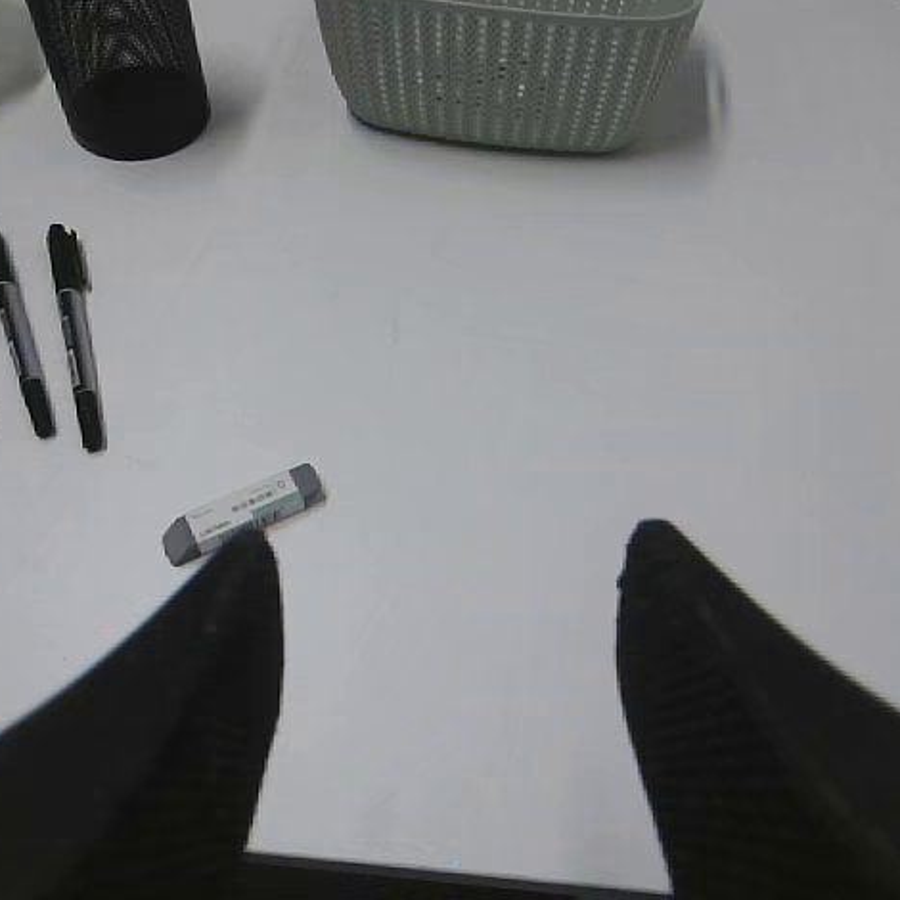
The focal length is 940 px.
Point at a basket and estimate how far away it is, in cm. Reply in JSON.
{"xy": [531, 66], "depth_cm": 46.9}
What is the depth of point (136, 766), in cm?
7.0
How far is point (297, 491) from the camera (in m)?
0.372
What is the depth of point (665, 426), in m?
0.412
